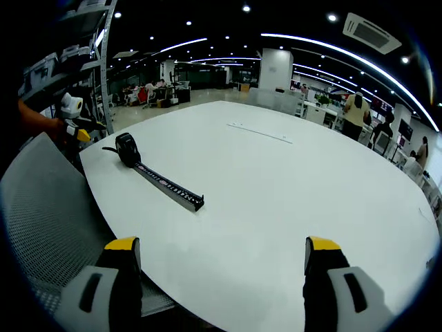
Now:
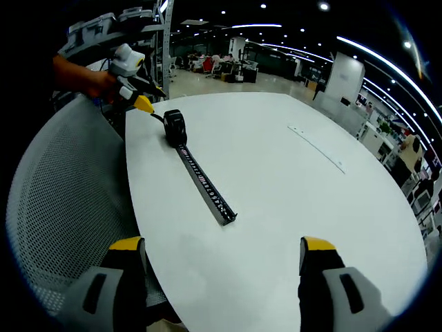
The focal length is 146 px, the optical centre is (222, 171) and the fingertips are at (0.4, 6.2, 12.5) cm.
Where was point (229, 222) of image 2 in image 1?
[199, 206]
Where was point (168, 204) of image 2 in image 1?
[139, 212]
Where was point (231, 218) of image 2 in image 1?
[199, 202]
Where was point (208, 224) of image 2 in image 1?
[182, 215]
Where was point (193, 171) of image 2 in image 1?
[153, 180]
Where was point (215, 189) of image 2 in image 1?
[177, 185]
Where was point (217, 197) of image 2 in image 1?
[181, 191]
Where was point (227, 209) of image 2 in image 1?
[194, 196]
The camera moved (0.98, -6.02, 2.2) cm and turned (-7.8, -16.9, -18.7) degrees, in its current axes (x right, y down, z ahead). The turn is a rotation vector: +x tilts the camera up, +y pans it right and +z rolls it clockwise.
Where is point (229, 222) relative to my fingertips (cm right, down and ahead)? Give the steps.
In image 1: (199, 206)
Lens distortion: small
Corrected for the turn = (199, 206) rotated by (7.8, 16.9, 18.7) degrees = (235, 183)
Parallax in y = 183 - 222 = -39 px
Pixels from centre = 183 - 171 = 12 px
Depth = (focal length * move down - pixels from centre * move ahead) / parallax = (146 * (-6.02) - 12 * 2.2) / (-39) = (-878.92 - 26.4) / (-39) = -905.32 / (-39) = 23.2 cm
Right of the camera: about 1.1 cm
Down from the camera: about 8.4 cm
Offset = (right, down, depth) - fingertips = (1.1, 8.4, 23.2) - (0.4, 6.2, 12.5) = (0.7, 2.2, 10.7) cm
If I closed now, would that point be between the fingertips? no
